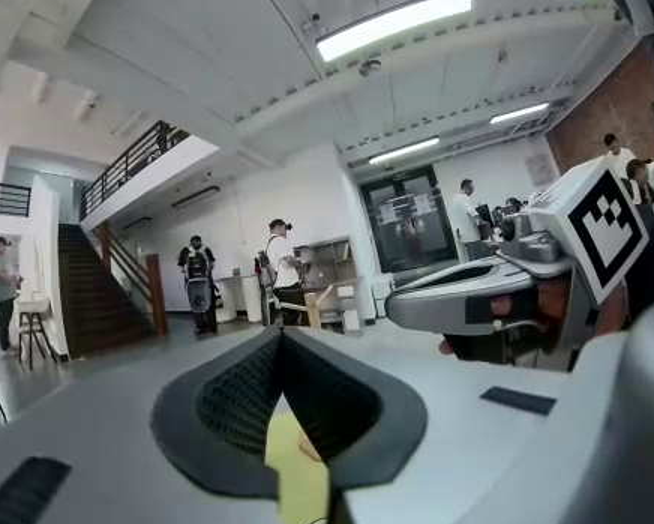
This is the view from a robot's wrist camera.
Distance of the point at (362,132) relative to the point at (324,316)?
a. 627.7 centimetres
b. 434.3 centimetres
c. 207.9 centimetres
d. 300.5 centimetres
d. 300.5 centimetres
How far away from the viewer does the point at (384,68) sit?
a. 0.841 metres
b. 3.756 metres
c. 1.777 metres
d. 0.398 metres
c. 1.777 metres
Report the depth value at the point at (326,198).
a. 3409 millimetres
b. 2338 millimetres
a. 3409 millimetres
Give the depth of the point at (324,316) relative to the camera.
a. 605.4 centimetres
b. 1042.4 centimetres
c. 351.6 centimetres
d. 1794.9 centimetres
c. 351.6 centimetres
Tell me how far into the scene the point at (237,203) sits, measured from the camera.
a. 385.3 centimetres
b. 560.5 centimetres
a. 385.3 centimetres
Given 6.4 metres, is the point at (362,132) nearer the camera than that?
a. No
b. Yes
b. Yes
